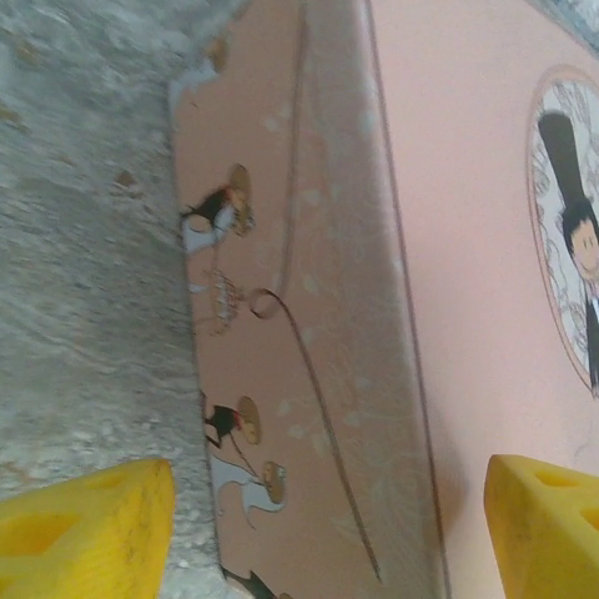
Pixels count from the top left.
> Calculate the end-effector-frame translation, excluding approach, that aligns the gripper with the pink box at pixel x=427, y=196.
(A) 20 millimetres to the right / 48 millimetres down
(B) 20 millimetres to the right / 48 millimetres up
(B)
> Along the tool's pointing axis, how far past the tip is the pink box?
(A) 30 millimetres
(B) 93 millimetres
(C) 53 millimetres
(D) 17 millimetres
(A)
